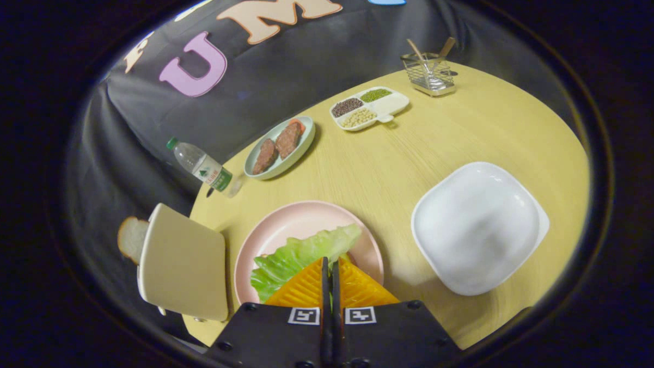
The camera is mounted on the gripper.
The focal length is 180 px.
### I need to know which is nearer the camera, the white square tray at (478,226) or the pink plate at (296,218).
Closer: the white square tray

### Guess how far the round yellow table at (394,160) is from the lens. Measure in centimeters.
Depth: 25.1 centimeters.

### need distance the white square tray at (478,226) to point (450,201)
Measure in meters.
About 0.048 meters apart.

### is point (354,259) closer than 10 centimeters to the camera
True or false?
false

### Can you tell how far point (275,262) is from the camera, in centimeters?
That's 18.5 centimeters.

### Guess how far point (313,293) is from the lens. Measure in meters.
Approximately 0.087 meters.

